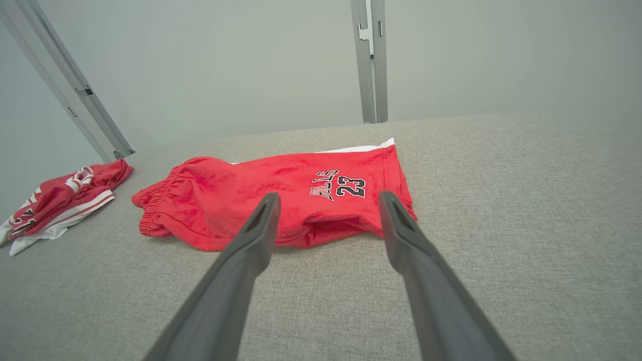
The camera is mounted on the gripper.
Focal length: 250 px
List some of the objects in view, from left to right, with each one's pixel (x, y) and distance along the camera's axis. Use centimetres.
red and white jersey: [58, 204]; 32.8 cm
red and white jersey: [203, 202]; 26.3 cm

